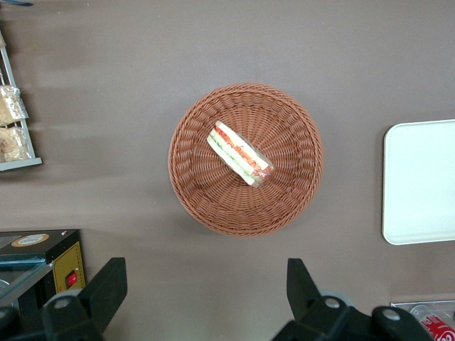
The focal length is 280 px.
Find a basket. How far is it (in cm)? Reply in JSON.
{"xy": [284, 207], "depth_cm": 56.2}
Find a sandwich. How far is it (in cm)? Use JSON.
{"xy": [240, 152], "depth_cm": 47.5}
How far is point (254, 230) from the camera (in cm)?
55.0
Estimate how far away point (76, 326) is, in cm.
8.7
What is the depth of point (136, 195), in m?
0.588
